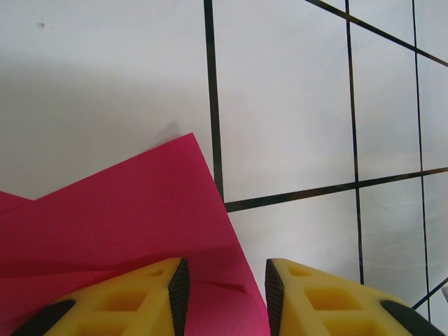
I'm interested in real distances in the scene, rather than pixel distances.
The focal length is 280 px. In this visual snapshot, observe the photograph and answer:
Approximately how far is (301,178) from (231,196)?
1.70 inches

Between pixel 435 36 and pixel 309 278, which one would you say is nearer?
pixel 309 278

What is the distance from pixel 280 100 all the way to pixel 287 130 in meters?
0.014

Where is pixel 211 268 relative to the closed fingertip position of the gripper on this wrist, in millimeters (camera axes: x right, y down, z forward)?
(-6, 3, 9)

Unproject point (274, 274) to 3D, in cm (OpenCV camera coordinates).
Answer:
(1.5, 3.0, 7.9)

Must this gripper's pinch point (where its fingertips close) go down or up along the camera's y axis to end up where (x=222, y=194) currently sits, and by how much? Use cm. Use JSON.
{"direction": "up", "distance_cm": 2.5}

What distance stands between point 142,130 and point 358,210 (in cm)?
13.6

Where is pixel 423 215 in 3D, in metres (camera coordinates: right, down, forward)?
(0.164, 0.037, 0.223)

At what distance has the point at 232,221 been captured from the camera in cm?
11.0

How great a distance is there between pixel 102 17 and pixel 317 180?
0.116 m

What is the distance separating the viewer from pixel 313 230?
140 millimetres

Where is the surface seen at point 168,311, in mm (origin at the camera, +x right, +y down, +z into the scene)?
(-13, 35, 68)

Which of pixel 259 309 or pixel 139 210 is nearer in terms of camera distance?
pixel 139 210

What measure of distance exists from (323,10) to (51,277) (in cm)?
17.1

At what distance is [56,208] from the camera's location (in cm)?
7.5

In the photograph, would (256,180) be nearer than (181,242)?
No

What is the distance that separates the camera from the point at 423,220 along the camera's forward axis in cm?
22.2

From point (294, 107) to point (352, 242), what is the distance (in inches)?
3.42

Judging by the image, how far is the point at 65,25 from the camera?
0.078m

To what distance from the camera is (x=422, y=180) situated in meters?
0.223

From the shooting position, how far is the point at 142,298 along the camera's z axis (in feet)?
0.228

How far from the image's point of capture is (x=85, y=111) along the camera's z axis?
3.16 inches

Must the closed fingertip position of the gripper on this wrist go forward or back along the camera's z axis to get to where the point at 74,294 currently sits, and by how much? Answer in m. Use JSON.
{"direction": "back", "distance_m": 0.028}

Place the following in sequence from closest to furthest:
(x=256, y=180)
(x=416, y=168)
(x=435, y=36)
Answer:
1. (x=256, y=180)
2. (x=416, y=168)
3. (x=435, y=36)

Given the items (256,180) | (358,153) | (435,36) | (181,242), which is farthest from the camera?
(435,36)

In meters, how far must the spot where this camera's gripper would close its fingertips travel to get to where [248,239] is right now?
0.024

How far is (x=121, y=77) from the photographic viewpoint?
0.086 meters
